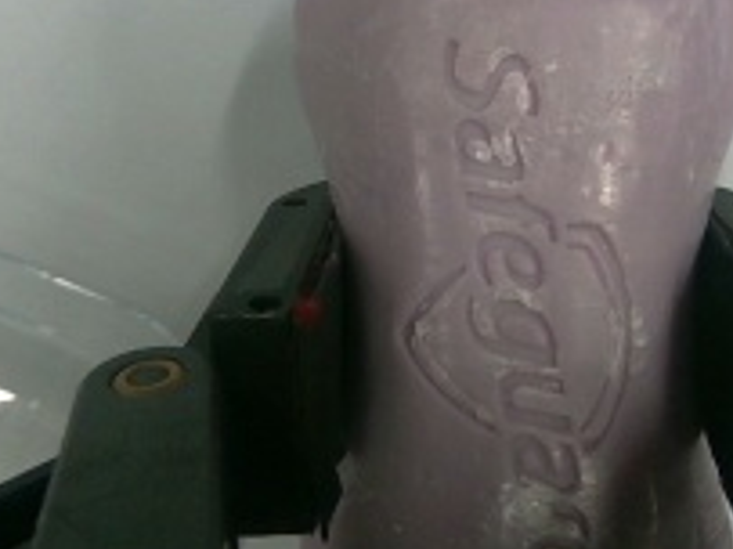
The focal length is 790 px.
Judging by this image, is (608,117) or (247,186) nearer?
(608,117)

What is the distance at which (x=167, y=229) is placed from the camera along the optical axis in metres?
0.12

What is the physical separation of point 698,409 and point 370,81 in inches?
1.87

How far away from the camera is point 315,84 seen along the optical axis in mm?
78

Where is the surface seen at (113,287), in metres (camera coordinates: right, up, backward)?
(-0.039, -0.002, -0.127)

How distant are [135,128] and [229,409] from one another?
6.6cm

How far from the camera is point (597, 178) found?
69mm

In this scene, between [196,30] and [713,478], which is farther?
[196,30]

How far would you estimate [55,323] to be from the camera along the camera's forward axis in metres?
0.13

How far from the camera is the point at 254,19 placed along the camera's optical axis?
118 millimetres

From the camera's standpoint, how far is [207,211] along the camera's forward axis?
12.4cm

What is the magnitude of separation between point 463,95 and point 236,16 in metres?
0.06

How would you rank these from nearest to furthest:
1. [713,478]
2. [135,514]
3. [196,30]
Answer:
[135,514] → [713,478] → [196,30]

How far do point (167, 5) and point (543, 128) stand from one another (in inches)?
2.90

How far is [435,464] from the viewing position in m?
0.07

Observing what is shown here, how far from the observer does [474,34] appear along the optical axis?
0.07m

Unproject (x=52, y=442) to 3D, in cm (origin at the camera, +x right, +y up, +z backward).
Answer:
(-5.0, -2.7, -13.3)

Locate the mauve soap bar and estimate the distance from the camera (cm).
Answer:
[525, 258], 7.0 cm
